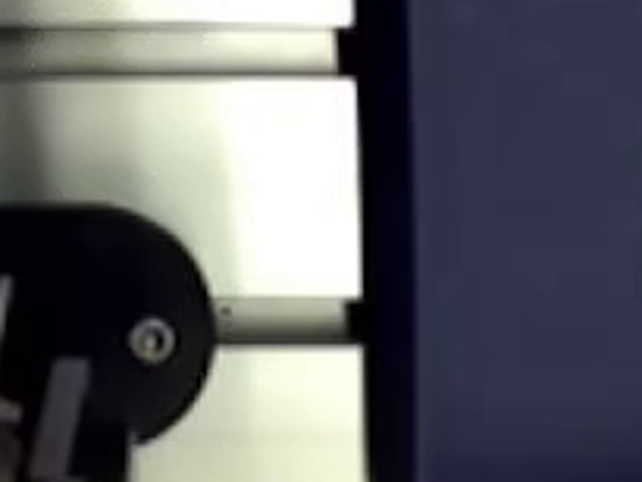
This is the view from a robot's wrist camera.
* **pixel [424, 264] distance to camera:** 7.4 inches
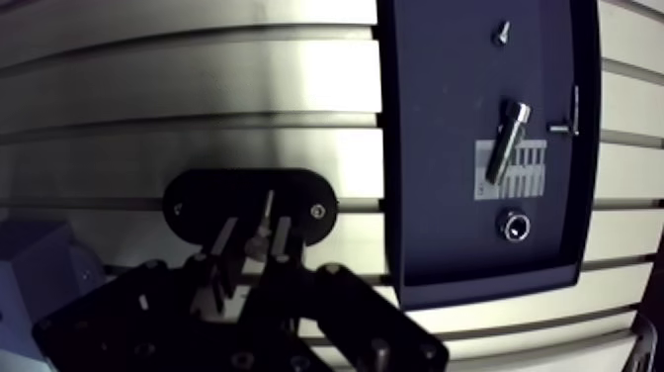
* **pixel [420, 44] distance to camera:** 7.4 inches
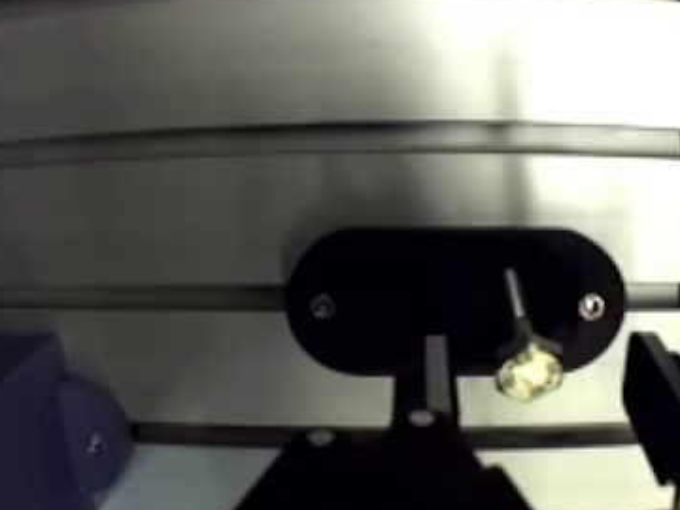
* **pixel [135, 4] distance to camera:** 8.3 inches
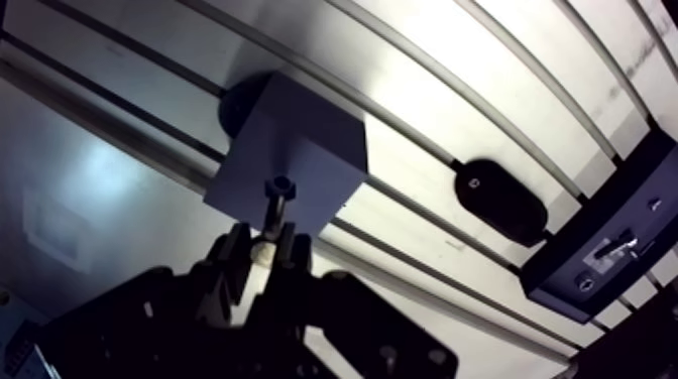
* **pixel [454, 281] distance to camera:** 14.9 inches
